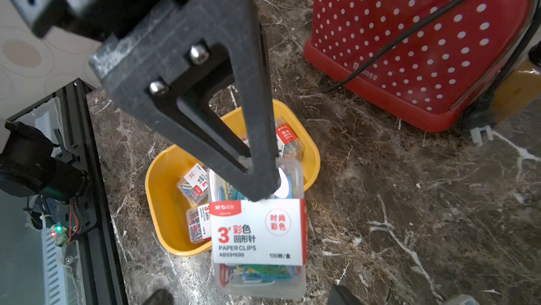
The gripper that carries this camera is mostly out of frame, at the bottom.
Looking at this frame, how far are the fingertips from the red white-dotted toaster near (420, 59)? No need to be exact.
33cm
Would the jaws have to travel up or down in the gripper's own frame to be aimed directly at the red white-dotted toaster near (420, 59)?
up
